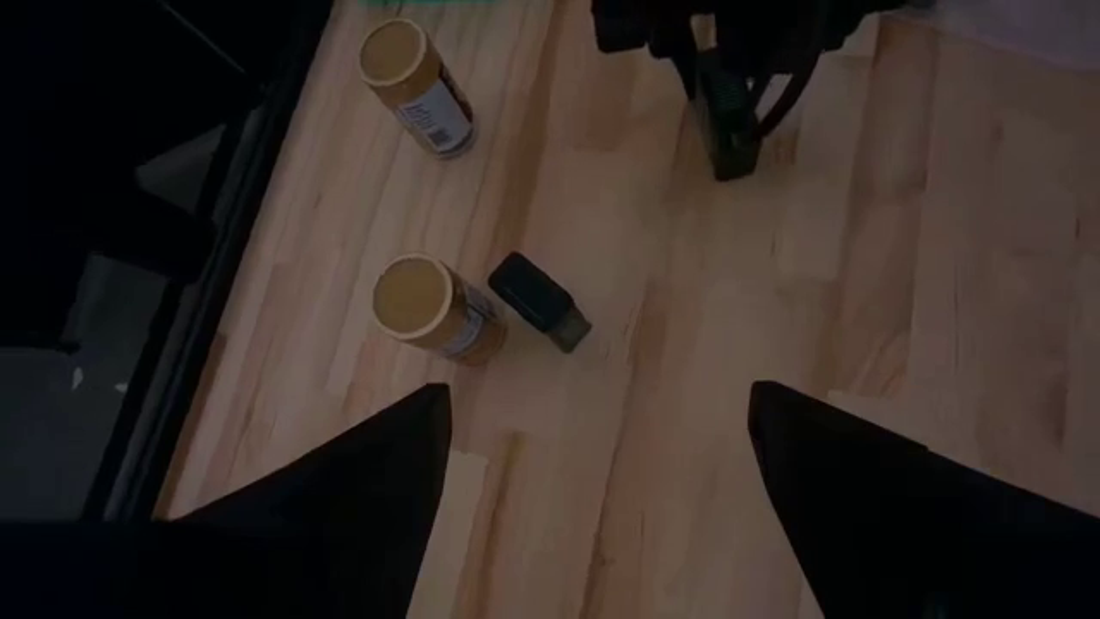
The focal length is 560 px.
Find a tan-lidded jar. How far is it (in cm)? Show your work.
Location: (433, 312)
Endpoints: (417, 346), (461, 279)
Apparent span = sqrt((461 - 417)**2 + (346 - 279)**2) = 80 px
True span ~ 5.2 cm
Distance from the camera = focal length * true span / apparent span = 560 * 5.2 / 80 = 36.4 cm
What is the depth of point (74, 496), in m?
1.59
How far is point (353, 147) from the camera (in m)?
0.54
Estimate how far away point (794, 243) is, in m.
0.42
